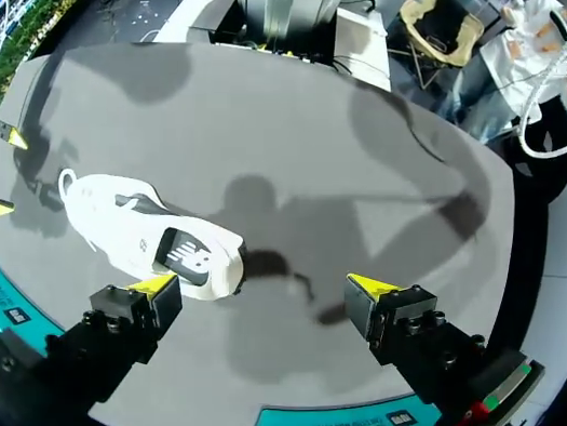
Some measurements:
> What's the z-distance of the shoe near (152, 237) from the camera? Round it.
approximately 21cm
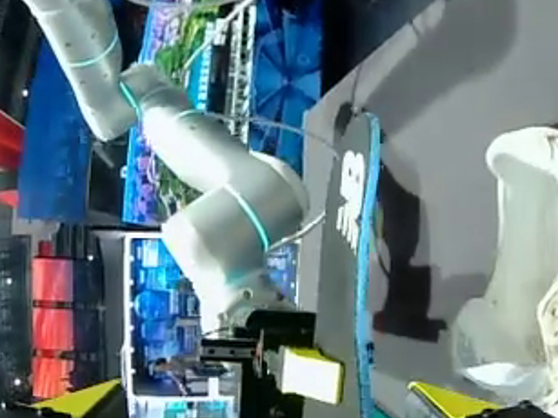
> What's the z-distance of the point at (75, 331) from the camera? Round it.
approximately 511cm
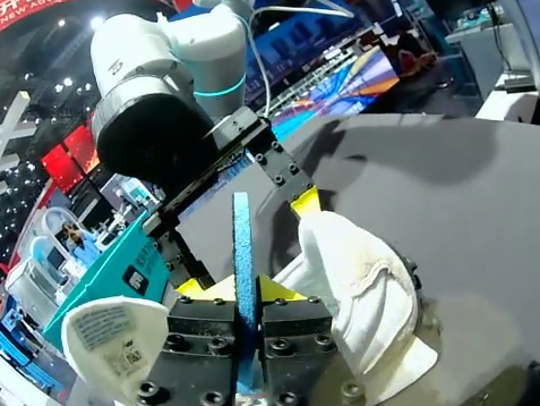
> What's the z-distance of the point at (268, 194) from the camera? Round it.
approximately 53cm
